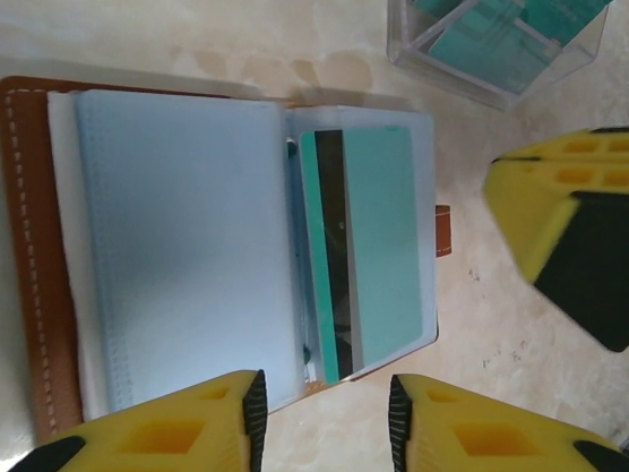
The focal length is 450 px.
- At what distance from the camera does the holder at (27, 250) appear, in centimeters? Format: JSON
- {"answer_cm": 10.1}
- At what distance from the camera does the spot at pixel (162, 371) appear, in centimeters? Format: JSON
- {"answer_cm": 11.5}
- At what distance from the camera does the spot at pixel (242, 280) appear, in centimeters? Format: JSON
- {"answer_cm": 13.0}
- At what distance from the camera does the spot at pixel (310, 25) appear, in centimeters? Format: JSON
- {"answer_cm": 15.7}
